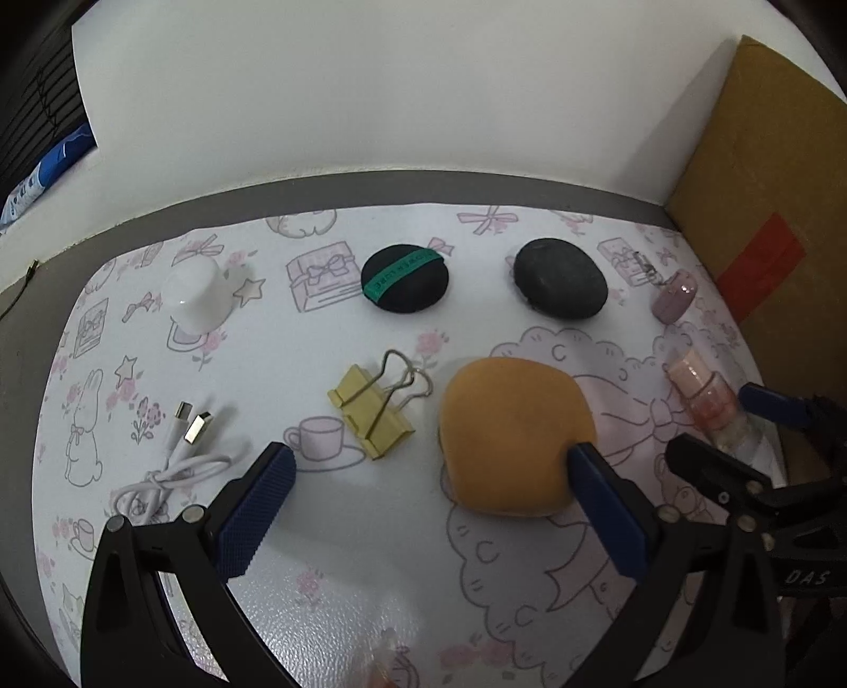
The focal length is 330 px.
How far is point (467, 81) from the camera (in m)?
0.154
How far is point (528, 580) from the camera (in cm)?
9.3
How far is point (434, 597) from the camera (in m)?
0.089
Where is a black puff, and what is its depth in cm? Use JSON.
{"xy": [557, 275], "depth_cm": 14.9}
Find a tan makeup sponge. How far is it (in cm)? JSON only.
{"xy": [510, 416], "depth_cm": 10.6}
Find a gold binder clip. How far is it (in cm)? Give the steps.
Position in the image: (377, 424)
Opposite edges: (358, 365), (412, 432)
Size in pixels = √((412 - 358)² + (432 - 365)²) = 86 px
True size ≈ 3.2 cm
Depth = focal length · true size / size in pixels = 330 · 3.2 / 86 = 12.3 cm
